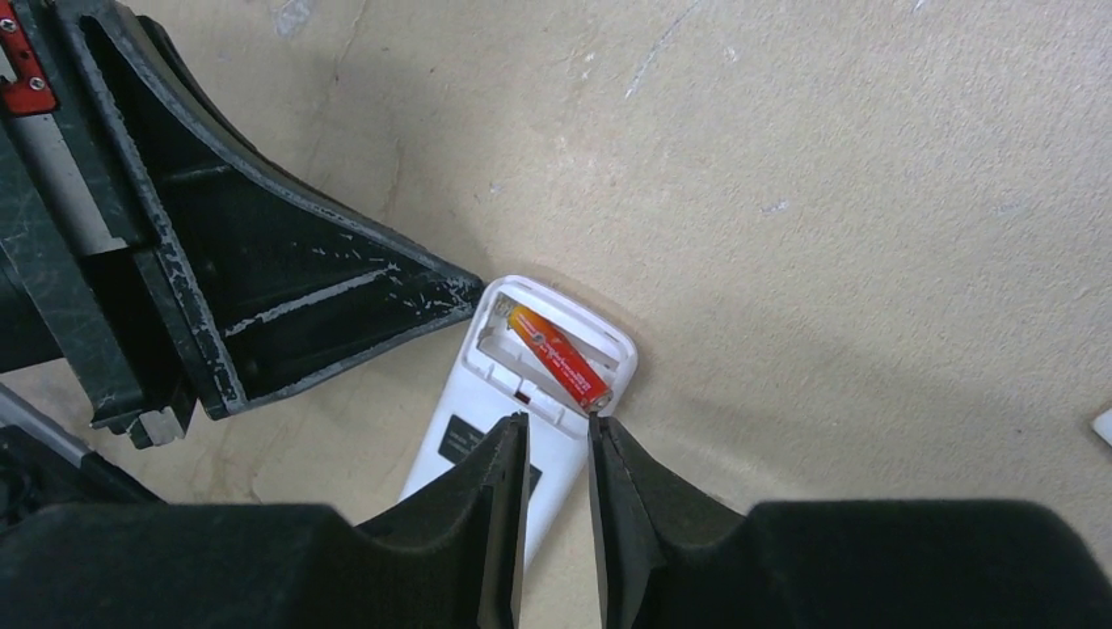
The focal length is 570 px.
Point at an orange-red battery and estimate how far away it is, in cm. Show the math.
Position in the image: (569, 367)
Edge pixels: (515, 305), (603, 406)
Apparent size = sqrt((603 - 515)^2 + (406 - 305)^2) = 134 px
Physical size ≈ 4.3 cm
Depth = focal length * physical size / apparent size = 570 * 4.3 / 134 = 18.3 cm
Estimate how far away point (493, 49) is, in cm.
18.5
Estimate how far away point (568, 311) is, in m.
0.177
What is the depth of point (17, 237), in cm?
11.3
